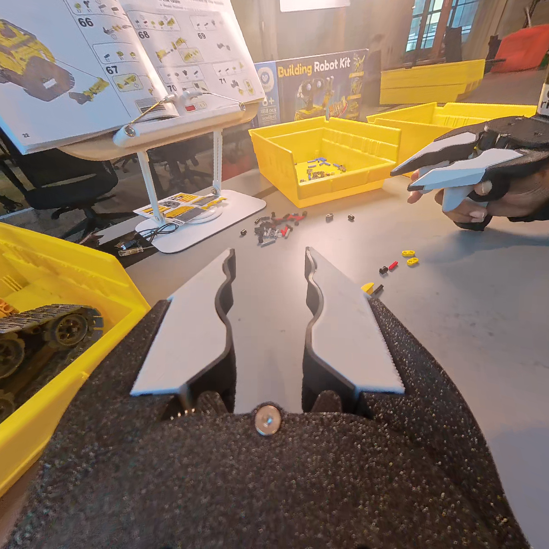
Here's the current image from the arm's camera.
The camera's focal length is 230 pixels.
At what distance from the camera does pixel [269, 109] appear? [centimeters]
57.9 cm

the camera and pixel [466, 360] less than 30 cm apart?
Yes

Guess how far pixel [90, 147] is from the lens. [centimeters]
26.5 cm

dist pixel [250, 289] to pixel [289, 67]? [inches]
22.4 in

